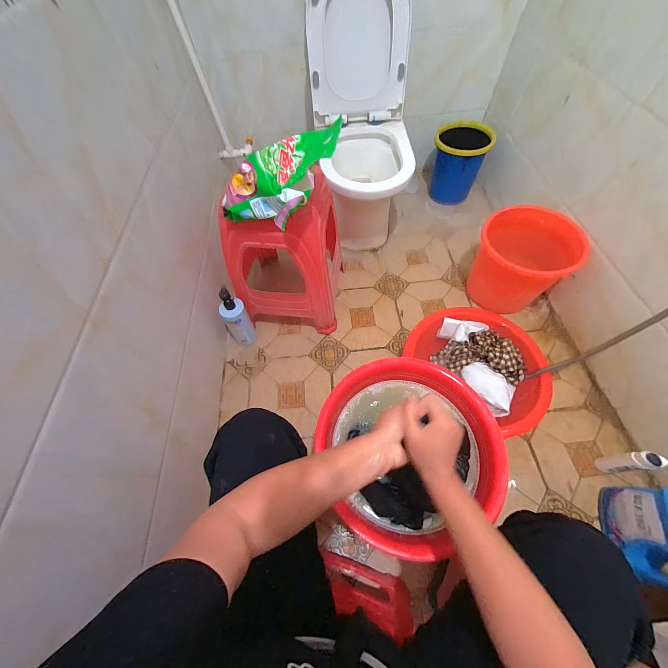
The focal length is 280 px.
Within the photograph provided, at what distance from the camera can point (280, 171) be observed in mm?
652

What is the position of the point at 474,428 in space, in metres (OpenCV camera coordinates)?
(0.291, 0.196, 0.583)

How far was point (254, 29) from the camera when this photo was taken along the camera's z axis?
3.399 feet

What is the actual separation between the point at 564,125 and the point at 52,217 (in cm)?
142.2

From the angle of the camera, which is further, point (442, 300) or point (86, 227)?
point (442, 300)

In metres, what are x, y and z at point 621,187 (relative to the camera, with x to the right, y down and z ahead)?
(0.818, -0.416, 0.801)

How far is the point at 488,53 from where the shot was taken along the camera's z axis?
45.43 inches

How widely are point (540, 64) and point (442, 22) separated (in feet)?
1.33

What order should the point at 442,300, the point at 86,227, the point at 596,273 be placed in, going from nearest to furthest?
the point at 86,227, the point at 596,273, the point at 442,300

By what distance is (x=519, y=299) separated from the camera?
100.8cm

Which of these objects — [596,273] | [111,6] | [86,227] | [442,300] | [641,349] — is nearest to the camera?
[86,227]

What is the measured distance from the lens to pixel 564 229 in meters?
0.87

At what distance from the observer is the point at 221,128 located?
1.12 m

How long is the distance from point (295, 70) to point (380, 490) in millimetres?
1536

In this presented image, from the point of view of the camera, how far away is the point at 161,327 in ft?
2.32

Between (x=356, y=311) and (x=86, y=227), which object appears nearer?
(x=86, y=227)

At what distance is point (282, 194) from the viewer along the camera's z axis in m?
0.62

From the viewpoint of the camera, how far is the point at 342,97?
40.41 inches

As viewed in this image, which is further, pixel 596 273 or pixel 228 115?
pixel 228 115

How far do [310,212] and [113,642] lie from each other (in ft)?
2.54

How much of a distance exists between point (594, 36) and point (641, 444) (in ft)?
3.93

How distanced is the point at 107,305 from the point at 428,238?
4.068 ft

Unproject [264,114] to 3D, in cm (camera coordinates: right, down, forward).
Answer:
(-30.7, -97.6, 125.2)
